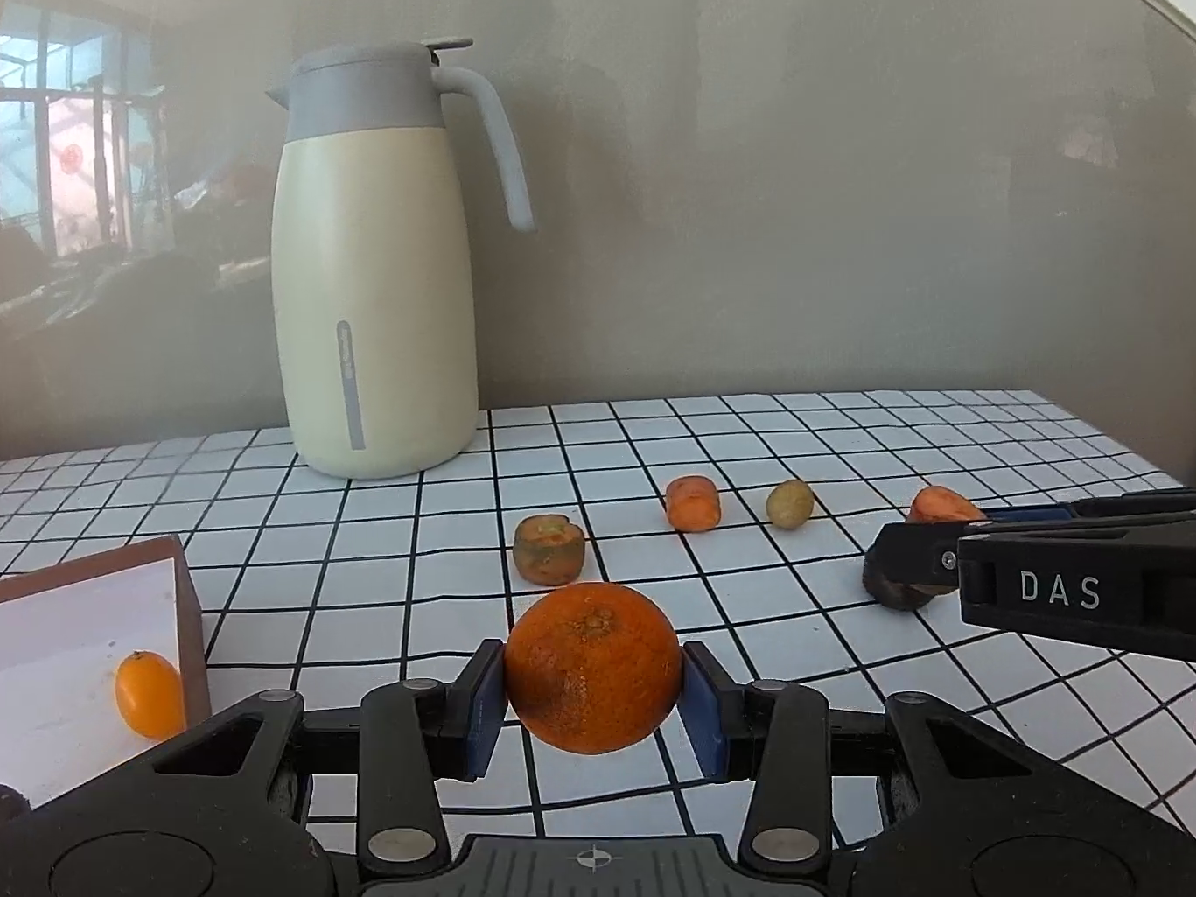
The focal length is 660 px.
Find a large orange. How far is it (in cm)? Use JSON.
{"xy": [592, 662], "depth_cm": 13.1}
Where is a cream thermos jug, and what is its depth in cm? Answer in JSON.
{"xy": [374, 287], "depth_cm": 34.7}
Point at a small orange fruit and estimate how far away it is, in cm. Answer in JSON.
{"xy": [150, 702], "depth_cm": 19.2}
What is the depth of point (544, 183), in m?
0.463
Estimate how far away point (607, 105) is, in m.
0.441
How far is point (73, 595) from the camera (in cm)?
22.9
